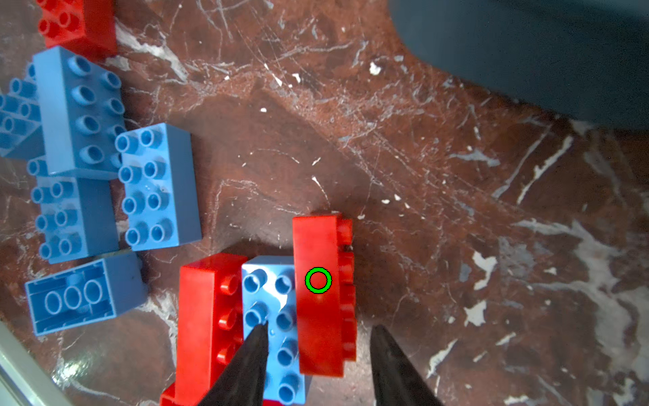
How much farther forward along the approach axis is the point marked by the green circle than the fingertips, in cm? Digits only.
1.4

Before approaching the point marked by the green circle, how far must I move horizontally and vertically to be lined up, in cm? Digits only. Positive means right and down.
0.2, -1.5

